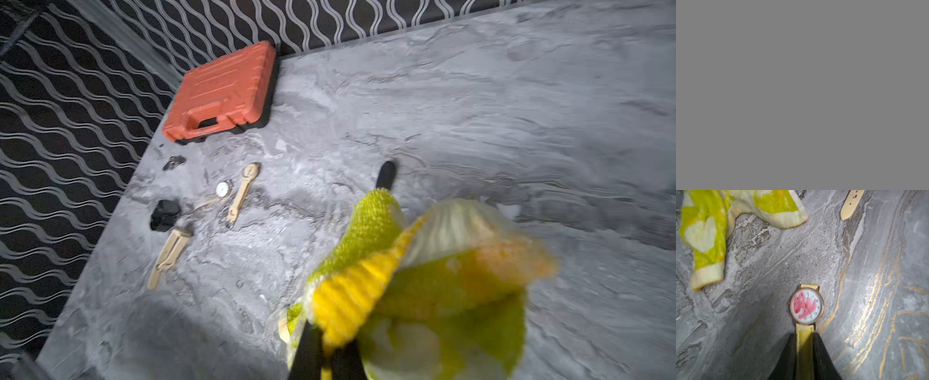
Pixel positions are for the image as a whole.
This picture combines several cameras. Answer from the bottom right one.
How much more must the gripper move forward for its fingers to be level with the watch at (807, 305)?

Roughly 1.5 cm ahead of the tips.

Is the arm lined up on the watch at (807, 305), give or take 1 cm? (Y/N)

N

